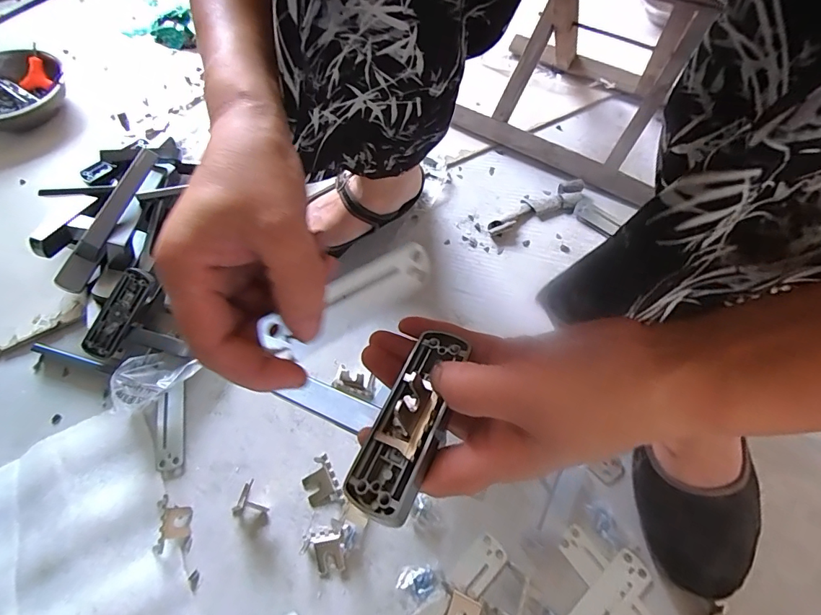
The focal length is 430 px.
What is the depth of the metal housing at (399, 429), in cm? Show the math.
Edge pixels: (457, 336), (366, 516)
Actual size ~ 10.4 cm
Size in the image = sqrt((457 - 366)**2 + (516 - 336)**2) = 202 px
Distance from the camera = focal length * actual size / size in the image = 430 * 10.4 / 202 = 22.1 cm
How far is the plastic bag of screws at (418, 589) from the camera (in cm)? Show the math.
Edge pixels: (401, 600), (438, 571)
Actual size ~ 4.0 cm
Size in the image = sqrt((438 - 401)**2 + (600 - 571)**2) = 47 px
Distance from the camera = focal length * actual size / size in the image = 430 * 4.0 / 47 = 36.6 cm
